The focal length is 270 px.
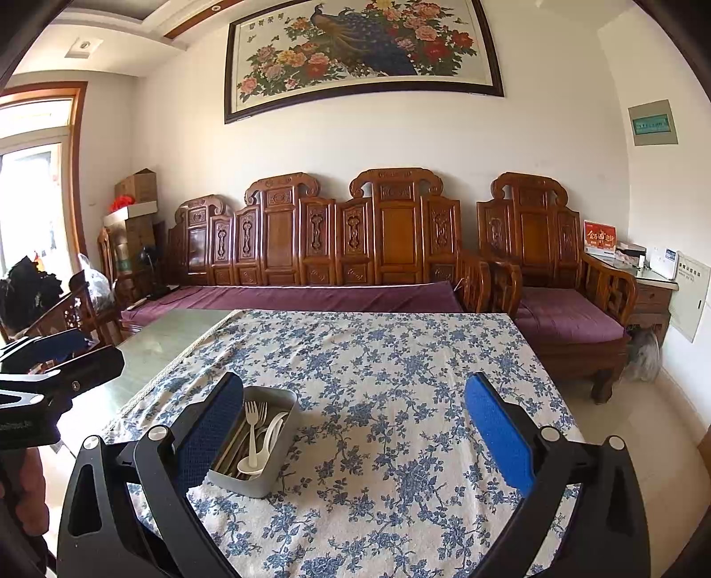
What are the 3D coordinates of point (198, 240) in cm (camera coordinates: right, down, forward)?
(-114.0, -43.9, 174.9)

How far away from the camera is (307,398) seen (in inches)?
20.96

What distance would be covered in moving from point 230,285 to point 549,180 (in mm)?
2134

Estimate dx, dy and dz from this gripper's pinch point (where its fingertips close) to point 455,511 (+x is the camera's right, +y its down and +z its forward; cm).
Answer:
(13.8, 25.2, 14.2)

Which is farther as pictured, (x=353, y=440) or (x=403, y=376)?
(x=403, y=376)

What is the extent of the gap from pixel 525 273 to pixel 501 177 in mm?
555

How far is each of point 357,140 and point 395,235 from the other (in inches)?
24.05

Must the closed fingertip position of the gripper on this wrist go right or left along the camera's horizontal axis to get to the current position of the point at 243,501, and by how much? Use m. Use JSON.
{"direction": "left", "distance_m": 0.165}

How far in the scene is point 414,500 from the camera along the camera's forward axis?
0.302m

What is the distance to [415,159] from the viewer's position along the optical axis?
137.6cm

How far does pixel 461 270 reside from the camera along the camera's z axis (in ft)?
4.260

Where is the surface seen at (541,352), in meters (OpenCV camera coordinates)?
(0.713, 0.200, 0.849)

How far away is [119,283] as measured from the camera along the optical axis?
54.49 inches

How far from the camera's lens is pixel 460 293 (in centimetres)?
127.7

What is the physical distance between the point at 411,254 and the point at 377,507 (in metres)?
1.304

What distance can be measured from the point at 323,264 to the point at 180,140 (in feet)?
5.210

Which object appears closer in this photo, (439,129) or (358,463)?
(358,463)

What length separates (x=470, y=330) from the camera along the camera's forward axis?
2.440 feet

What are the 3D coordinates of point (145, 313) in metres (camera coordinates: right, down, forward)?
(-1.256, 0.079, 1.304)

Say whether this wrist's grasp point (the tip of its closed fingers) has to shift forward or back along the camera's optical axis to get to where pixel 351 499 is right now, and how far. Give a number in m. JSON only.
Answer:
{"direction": "forward", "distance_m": 0.186}

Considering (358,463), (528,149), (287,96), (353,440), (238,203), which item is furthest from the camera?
(238,203)

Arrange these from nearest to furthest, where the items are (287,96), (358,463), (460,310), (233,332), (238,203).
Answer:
(358,463)
(233,332)
(460,310)
(287,96)
(238,203)

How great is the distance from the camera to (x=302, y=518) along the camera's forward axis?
0.282 m

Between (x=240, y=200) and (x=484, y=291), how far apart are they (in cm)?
159.1

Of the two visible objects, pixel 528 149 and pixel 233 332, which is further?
pixel 528 149

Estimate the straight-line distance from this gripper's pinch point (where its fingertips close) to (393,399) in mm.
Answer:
423

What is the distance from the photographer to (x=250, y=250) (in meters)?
1.658
